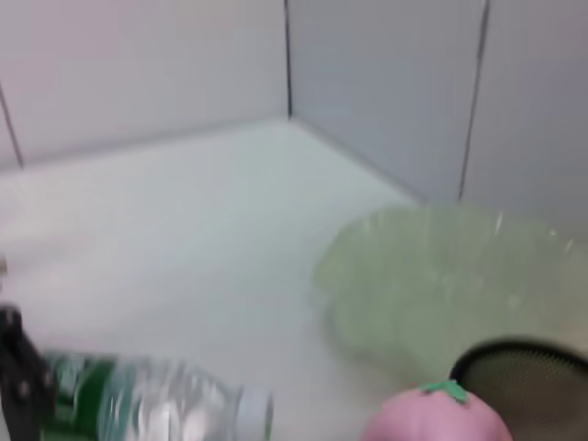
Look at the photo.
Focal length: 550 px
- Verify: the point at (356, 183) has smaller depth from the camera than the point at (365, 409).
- No
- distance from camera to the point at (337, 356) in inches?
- 16.8 in
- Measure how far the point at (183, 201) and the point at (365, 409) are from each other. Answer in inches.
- 14.3 in
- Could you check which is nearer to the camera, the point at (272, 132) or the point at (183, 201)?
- The point at (183, 201)
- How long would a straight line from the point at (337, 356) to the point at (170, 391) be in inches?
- 5.6 in
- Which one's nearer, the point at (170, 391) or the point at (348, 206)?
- The point at (170, 391)
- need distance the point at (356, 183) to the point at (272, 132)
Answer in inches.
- 8.3 in
